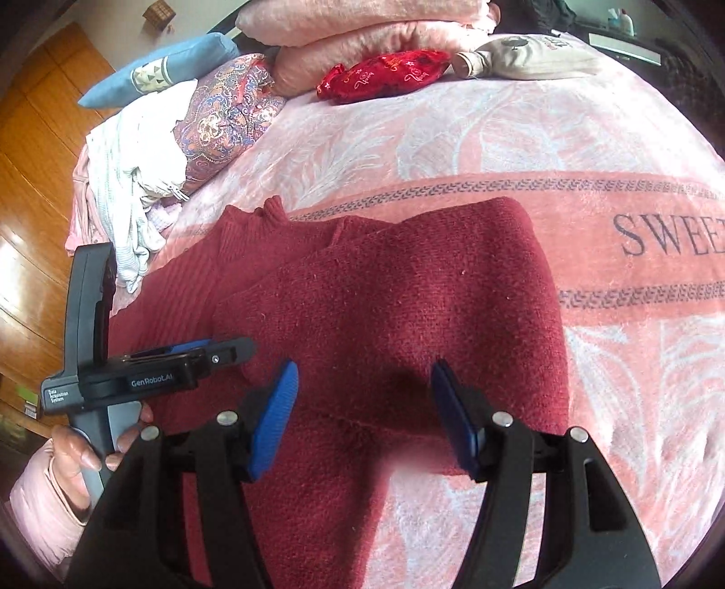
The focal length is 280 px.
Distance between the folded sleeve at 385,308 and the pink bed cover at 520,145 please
21.8 cm

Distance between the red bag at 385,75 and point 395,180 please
28.7 cm

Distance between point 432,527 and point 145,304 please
49.6 cm

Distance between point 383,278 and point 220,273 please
22.4 cm

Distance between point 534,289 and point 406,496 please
12.9 cm

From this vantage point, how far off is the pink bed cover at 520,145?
20.9 cm

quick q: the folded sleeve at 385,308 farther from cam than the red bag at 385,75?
No

